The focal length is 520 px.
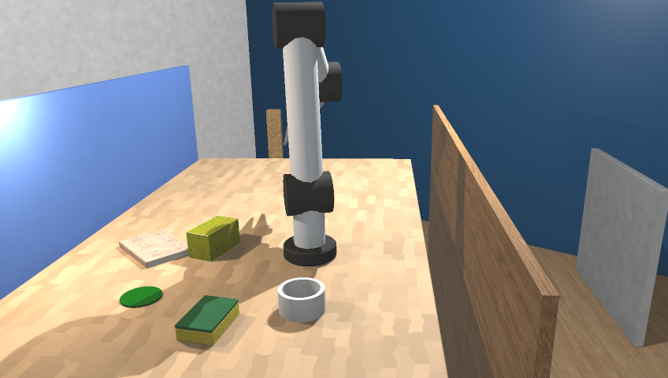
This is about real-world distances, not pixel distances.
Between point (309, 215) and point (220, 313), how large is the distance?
0.338 meters

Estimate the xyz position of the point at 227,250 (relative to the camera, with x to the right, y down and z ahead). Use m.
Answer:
(-0.272, 0.155, 1.325)

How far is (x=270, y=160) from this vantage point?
7.324 feet

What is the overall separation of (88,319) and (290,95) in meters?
0.625

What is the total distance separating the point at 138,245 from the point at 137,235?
113 millimetres

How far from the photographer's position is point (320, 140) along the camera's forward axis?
1210 mm

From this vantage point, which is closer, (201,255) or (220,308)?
(220,308)

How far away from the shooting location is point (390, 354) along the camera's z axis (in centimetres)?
89.4

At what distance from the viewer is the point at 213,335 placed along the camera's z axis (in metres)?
0.927

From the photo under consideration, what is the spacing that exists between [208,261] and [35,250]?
1.337 feet

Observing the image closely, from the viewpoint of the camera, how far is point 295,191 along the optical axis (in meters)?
1.188

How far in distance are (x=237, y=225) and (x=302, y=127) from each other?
13.55 inches

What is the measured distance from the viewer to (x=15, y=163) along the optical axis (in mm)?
1172

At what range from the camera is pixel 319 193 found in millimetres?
1198

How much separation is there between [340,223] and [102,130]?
0.751 metres

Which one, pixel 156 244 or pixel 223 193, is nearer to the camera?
pixel 156 244

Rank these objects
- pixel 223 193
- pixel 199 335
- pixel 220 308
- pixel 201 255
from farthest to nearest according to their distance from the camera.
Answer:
pixel 223 193 → pixel 201 255 → pixel 220 308 → pixel 199 335

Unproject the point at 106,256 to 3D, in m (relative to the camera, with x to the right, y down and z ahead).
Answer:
(-0.572, 0.170, 1.311)

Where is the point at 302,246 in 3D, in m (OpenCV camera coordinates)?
(-0.075, 0.139, 1.247)

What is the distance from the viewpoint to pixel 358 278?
1.168 metres

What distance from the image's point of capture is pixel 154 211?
1.630 metres

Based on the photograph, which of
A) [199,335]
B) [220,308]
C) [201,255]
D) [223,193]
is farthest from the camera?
[223,193]
